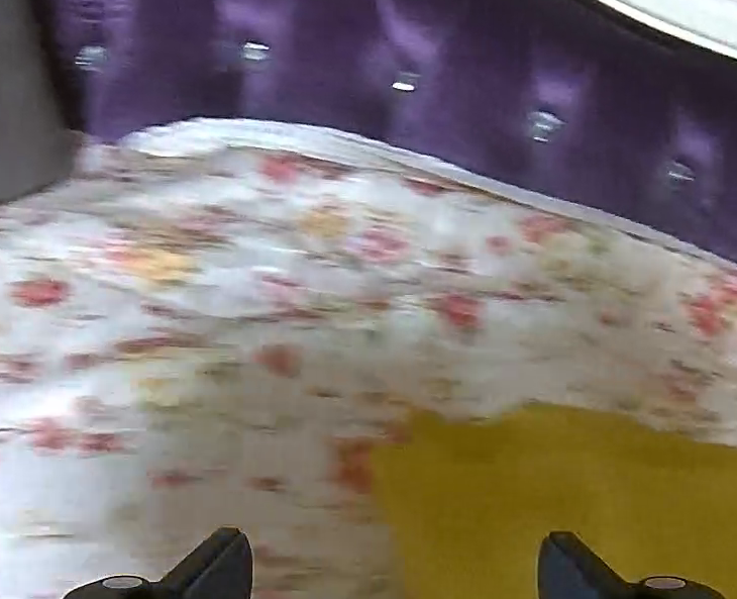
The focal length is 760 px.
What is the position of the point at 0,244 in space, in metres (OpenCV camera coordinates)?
(-0.184, -0.031, 0.346)

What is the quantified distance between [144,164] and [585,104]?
0.29 metres

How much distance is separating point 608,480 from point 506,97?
296 millimetres

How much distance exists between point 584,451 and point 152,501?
0.554ft

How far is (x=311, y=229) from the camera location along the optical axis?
1.356 ft

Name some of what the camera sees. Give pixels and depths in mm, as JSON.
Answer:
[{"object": "floral sheet", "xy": [53, 346], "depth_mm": 303}, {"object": "small yellow garment", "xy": [658, 520], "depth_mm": 268}]

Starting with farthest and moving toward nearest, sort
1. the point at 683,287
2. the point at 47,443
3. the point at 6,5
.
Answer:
1. the point at 683,287
2. the point at 6,5
3. the point at 47,443

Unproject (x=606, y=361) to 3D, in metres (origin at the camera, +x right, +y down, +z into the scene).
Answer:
(0.116, 0.029, 0.355)

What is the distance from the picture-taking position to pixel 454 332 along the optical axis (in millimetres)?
356

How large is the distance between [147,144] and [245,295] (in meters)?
0.20

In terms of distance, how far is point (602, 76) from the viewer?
0.47 meters

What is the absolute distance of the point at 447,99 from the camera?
499 mm

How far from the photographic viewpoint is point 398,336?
34.6cm

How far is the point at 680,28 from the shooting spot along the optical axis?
0.46 meters

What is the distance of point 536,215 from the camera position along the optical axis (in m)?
0.42

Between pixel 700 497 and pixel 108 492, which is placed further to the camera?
pixel 700 497

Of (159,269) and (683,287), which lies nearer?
(159,269)

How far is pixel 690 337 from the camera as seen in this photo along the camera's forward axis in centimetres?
38.5
